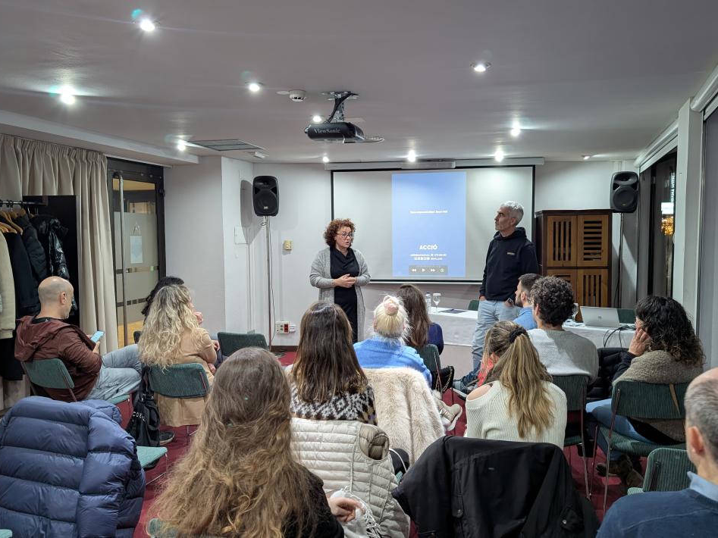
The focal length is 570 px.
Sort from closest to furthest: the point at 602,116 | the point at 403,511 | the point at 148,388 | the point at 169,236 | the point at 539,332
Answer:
the point at 403,511 → the point at 539,332 → the point at 148,388 → the point at 602,116 → the point at 169,236

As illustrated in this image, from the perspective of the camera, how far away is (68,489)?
1844mm

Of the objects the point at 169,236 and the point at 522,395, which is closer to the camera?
the point at 522,395

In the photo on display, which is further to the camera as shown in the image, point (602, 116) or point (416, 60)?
point (602, 116)

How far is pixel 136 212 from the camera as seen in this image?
22.7 feet

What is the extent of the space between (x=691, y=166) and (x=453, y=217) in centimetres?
383

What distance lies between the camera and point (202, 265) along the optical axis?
7360mm

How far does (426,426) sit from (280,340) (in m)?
5.68

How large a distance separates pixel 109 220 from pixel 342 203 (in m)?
3.02

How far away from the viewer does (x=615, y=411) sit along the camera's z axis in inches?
105

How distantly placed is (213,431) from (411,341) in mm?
2538

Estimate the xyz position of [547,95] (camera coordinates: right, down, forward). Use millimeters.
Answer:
(1302, -1198, 3913)

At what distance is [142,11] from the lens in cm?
239

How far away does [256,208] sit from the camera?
7.51 m

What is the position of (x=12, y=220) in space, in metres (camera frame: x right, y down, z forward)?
(-2.92, -0.41, 4.87)

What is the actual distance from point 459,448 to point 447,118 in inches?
135

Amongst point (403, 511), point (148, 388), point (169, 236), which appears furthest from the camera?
point (169, 236)

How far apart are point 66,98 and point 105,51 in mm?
1200

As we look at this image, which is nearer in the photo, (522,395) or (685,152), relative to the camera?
(522,395)

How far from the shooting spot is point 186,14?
2.42 m

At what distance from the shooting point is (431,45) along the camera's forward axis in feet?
9.27

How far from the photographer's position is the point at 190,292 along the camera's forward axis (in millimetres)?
3776

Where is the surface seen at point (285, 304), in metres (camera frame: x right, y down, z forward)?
(-1.04, 0.51, 8.10)
